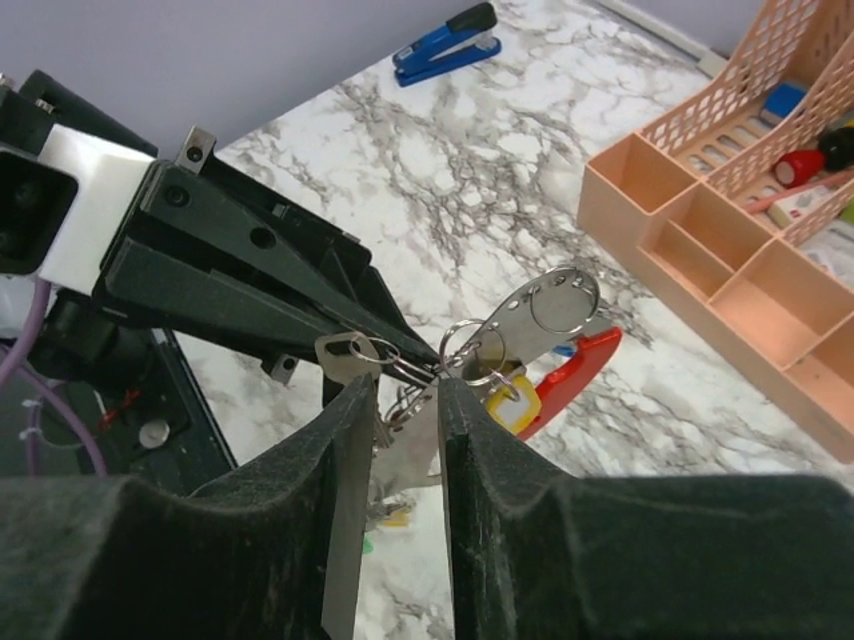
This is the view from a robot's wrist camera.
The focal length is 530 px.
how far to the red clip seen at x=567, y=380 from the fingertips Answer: Approximately 0.094 meters.
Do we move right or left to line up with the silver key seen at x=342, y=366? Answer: Left.
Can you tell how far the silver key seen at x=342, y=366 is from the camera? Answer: Approximately 0.188 meters.
